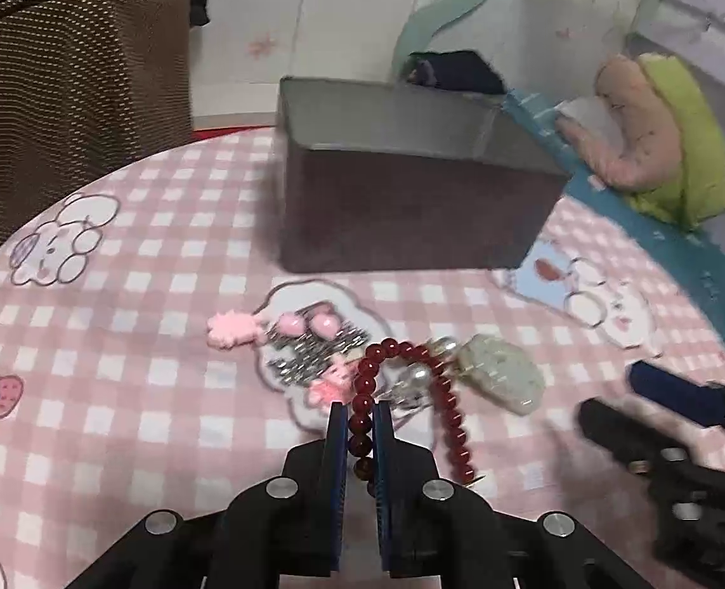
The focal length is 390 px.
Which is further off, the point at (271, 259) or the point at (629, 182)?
The point at (629, 182).
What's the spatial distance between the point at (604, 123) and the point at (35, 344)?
~1604 millimeters.
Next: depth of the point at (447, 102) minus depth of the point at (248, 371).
~69 millimeters.
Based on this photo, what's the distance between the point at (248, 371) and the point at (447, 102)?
~191 millimeters.
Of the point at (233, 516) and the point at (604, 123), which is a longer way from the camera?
The point at (604, 123).
